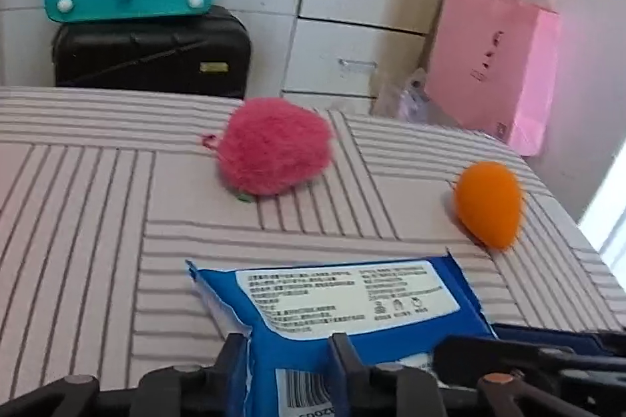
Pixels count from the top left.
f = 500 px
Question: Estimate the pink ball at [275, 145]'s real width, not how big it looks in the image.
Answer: 5.4 cm

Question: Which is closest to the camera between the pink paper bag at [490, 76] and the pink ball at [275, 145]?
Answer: The pink ball

